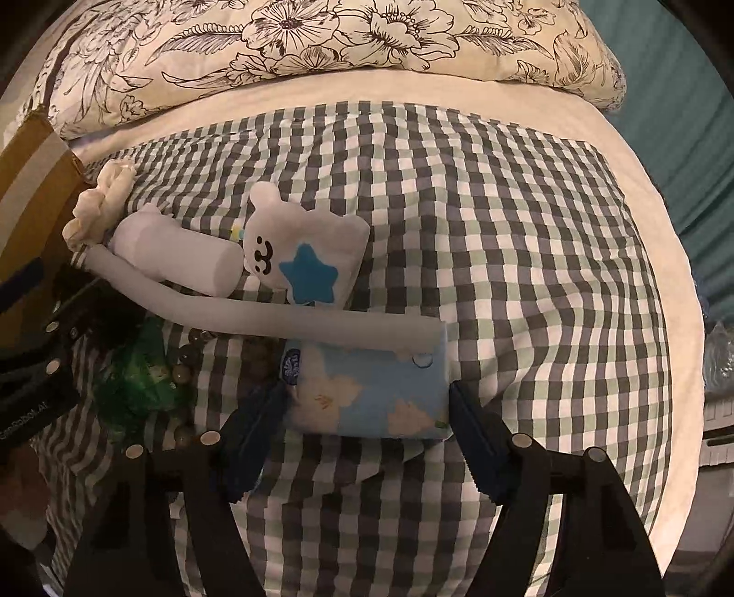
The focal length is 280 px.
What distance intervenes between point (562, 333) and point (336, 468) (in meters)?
0.128

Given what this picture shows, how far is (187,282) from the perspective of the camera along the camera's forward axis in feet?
0.444

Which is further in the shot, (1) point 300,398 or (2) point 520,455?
(1) point 300,398

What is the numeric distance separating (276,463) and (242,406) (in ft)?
0.162

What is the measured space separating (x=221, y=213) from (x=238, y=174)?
37 mm

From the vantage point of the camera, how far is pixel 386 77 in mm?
232

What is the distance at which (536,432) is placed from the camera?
0.377ft

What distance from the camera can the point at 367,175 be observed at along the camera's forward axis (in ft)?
0.542

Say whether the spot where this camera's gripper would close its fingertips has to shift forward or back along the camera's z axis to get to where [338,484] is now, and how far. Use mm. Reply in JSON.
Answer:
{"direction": "back", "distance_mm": 20}

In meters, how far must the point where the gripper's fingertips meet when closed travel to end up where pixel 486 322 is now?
0.066

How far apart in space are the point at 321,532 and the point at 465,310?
132 millimetres

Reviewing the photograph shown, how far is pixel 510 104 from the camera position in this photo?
21.8cm

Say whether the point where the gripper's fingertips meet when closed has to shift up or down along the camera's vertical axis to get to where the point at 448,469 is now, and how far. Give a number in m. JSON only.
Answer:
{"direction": "down", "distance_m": 0.037}

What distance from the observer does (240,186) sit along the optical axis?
6.84 inches

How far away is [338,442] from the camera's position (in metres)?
0.119

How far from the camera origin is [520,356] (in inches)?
4.63

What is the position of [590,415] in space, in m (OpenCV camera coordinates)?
(0.126, 0.060, 0.114)

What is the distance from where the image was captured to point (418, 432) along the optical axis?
0.342 ft

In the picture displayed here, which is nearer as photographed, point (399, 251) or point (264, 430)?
point (264, 430)

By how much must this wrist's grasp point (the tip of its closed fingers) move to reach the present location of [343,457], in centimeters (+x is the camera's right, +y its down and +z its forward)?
(-1.1, 3.1, -1.4)

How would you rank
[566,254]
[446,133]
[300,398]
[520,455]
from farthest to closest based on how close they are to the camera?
[446,133], [566,254], [300,398], [520,455]

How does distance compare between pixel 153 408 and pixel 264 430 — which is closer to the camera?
pixel 264 430

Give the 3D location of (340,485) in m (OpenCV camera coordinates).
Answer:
(-0.012, 0.079, 0.109)

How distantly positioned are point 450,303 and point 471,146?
0.401 ft

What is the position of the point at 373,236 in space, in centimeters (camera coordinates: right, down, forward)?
(0.4, -4.0, 15.5)

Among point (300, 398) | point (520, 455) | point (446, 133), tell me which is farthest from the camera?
point (446, 133)

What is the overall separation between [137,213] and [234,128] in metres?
0.129
